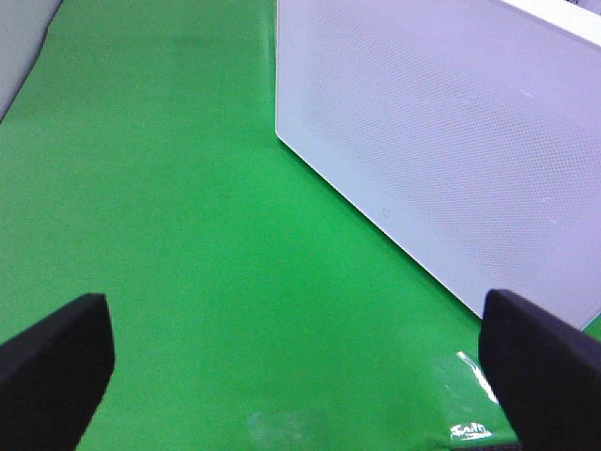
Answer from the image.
Q: Please give distance of pixel 53,429 from pixel 42,245. Measure in inches.
A: about 14.6 inches
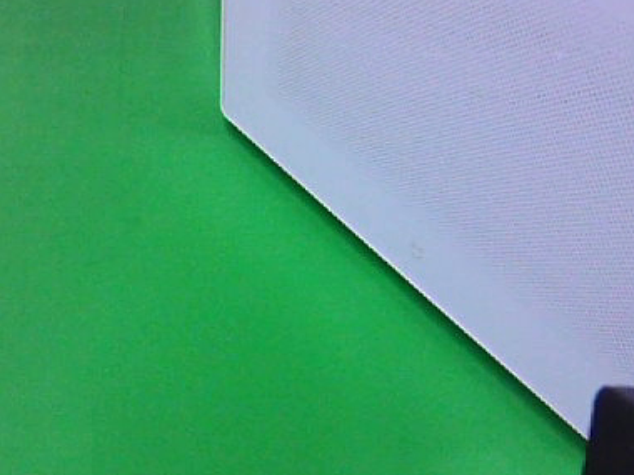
Q: Please give distance of pixel 386,262 from pixel 426,317. Measure in inches.
A: about 1.6 inches
